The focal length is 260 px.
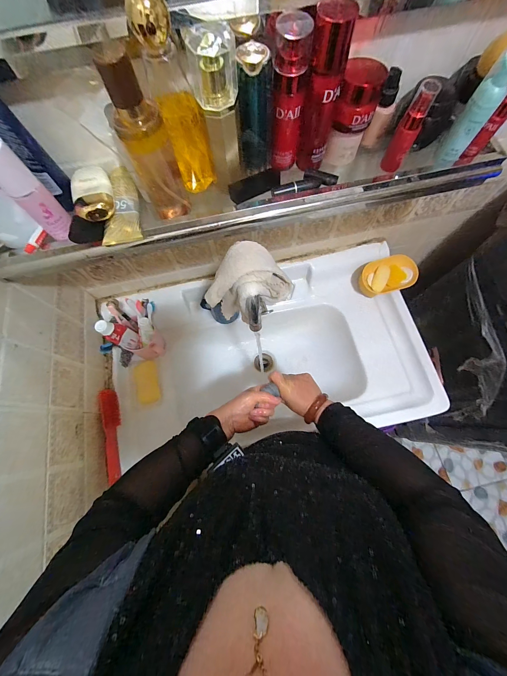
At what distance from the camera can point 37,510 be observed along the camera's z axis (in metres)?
0.40

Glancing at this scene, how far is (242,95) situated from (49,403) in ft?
1.83

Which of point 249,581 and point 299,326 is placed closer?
point 249,581

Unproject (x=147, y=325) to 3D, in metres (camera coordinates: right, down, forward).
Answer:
(-0.245, -0.029, 0.600)

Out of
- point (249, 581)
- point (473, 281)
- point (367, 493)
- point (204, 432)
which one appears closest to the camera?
point (249, 581)

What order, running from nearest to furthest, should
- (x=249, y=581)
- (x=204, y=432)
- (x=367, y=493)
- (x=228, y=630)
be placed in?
(x=228, y=630), (x=249, y=581), (x=367, y=493), (x=204, y=432)

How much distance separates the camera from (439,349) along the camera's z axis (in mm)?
860

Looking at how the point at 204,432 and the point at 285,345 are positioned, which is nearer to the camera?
the point at 204,432

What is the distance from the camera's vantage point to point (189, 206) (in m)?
0.38

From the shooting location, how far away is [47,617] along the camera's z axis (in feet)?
0.61

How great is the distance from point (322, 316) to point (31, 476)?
28.08 inches

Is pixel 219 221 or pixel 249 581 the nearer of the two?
pixel 249 581

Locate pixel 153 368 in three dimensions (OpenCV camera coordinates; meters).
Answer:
(-0.267, 0.082, 0.695)

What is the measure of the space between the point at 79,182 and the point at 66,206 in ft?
0.14

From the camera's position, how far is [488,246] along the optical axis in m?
0.64

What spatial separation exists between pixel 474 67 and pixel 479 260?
17.96 inches

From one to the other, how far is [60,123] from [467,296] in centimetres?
92.9

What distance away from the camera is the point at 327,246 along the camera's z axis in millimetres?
695

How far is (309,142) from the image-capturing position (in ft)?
1.21

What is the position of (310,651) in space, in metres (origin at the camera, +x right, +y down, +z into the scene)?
(0.036, 0.197, 0.162)

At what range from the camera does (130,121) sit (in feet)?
0.86

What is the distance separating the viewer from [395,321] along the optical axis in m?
0.69

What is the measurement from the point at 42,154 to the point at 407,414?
81.4 centimetres
